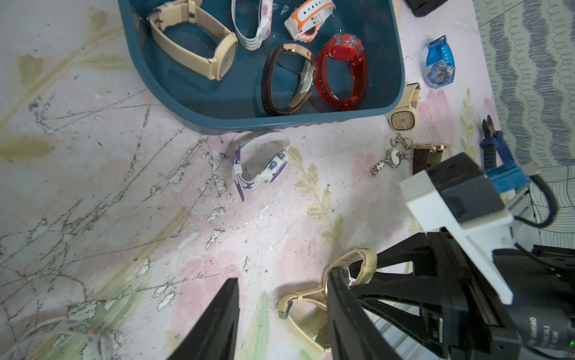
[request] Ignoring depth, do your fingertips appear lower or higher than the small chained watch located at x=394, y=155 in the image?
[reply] Lower.
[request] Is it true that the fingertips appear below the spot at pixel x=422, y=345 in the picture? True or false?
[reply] False.
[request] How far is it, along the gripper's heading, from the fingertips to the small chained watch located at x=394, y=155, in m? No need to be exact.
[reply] 0.21
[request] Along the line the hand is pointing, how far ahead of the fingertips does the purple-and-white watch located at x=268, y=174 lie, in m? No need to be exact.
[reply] 0.10
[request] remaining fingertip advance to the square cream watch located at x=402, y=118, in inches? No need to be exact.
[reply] 9
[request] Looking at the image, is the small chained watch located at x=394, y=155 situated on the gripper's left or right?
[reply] right
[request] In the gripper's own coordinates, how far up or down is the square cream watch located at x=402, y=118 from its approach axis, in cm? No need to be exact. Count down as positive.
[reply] -3
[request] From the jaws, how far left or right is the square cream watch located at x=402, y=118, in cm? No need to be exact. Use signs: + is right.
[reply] 17
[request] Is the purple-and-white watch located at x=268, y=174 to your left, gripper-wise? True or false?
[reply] True.
